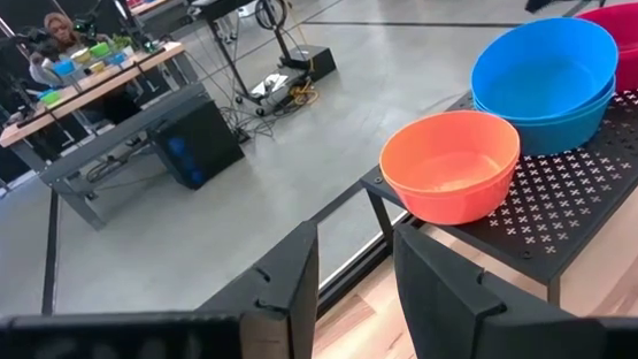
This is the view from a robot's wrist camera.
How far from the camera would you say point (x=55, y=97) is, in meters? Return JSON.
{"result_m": 2.401}
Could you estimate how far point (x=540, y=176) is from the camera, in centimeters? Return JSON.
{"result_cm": 33.0}
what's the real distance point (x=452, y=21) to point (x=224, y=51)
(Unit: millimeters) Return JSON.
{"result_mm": 2080}
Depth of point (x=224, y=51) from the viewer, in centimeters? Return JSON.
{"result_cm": 317.9}
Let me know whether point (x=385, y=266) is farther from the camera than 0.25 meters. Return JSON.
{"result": true}
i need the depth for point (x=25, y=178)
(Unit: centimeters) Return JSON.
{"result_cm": 394.4}
